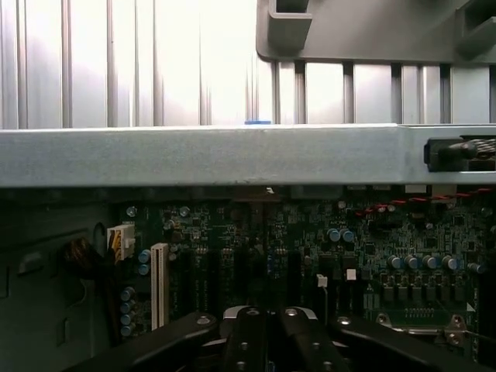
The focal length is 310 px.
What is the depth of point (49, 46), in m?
0.255
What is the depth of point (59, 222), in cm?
17.8
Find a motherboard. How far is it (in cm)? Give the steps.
Pixel: (391, 257)
Opposite edges: (123, 266), (480, 273)
Apparent size = √((480 − 123)² + (273 − 266)²) = 357 px
Actual size ≈ 27.4 cm
Depth = focal length × actual size / apparent size = 310 × 27.4 / 357 = 23.8 cm
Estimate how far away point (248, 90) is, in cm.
25.3
